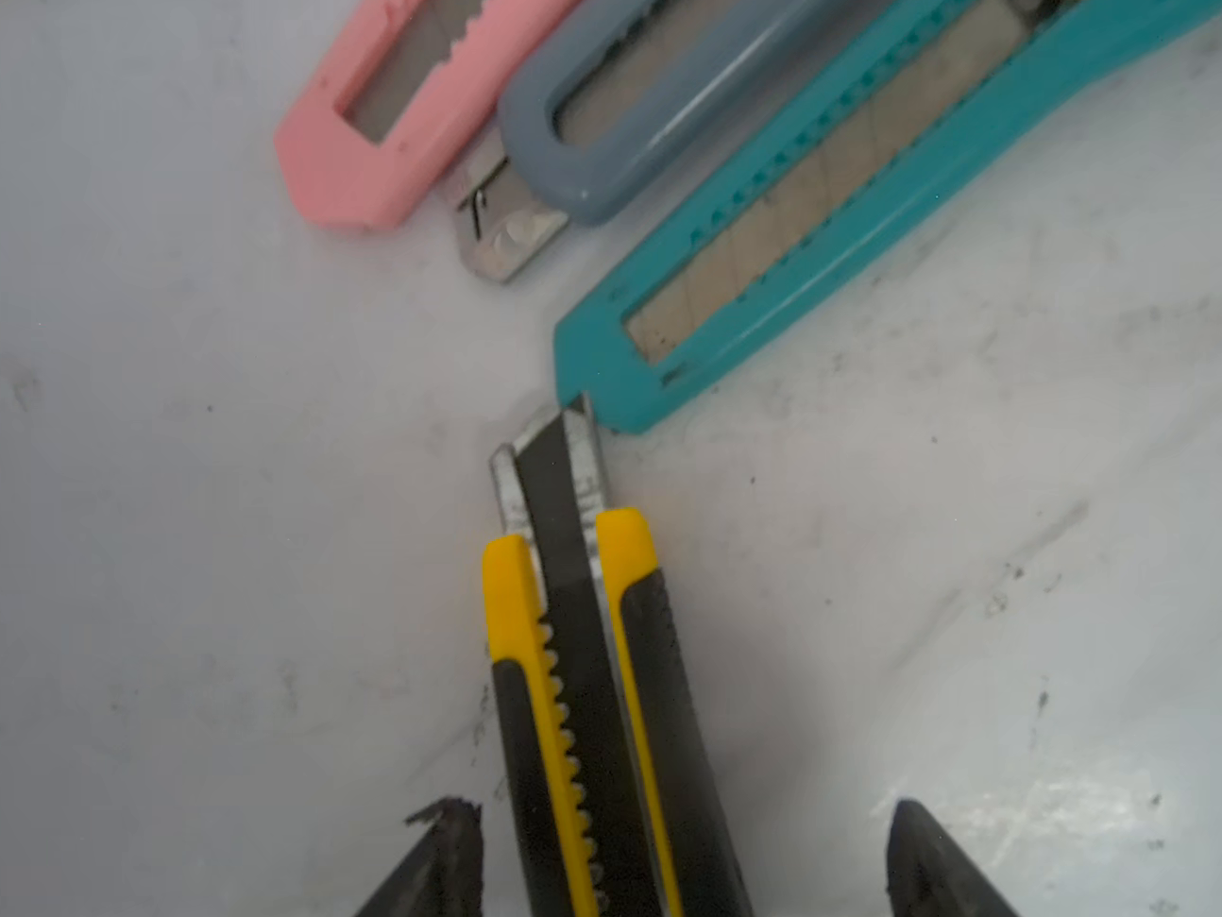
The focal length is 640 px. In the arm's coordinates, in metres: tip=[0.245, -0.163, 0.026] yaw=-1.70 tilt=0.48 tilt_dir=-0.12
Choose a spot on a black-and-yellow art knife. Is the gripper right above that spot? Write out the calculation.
Black-and-yellow art knife: at (604, 762)
Where the gripper would land: (688, 835)
Offset right in the picture ≈ -0.013 m
Offset up in the picture ≈ 0.008 m
Picture right, in the arm's axes = (cos(yaw), sin(yaw)) = (cos(-1.70), sin(-1.70)) = (-0.129, -0.992)
Picture up, in the arm's axes = (-sin(yaw), cos(yaw)) = (0.992, -0.129)
Move = offset right * picture right + offset up * picture up = -0.013 * (-0.129, -0.992) + 0.008 * (0.992, -0.129) = (0.010, 0.012) m
New position = tip + move = (0.245, -0.163) + (0.010, 0.012) = (0.255, -0.151) m
Length of the move = sqrt(0.010^2 + 0.012^2) = 0.016 m
Lined up (within 0.02 m)? 0.016 < 0.02, so yes
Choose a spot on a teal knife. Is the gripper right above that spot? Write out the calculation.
Teal knife: at (871, 185)
Where the gripper would land: (688, 835)
Offset right in the picture ≈ 0.030 m
Offset up in the picture ≈ 0.095 m
Picture right, in the arm's axes = (cos(yaw), sin(yaw)) = (cos(-1.70), sin(-1.70)) = (-0.129, -0.992)
Picture up, in the arm's axes = (-sin(yaw), cos(yaw)) = (0.992, -0.129)
Move = offset right * picture right + offset up * picture up = 0.030 * (-0.129, -0.992) + 0.095 * (0.992, -0.129) = (0.090, -0.042) m
New position = tip + move = (0.245, -0.163) + (0.090, -0.042) = (0.335, -0.205) m
Length of the move = sqrt(0.090^2 + (-0.042)^2) = 0.099 m
Lined up (within 0.02 m)? 0.099 >= 0.02, so no
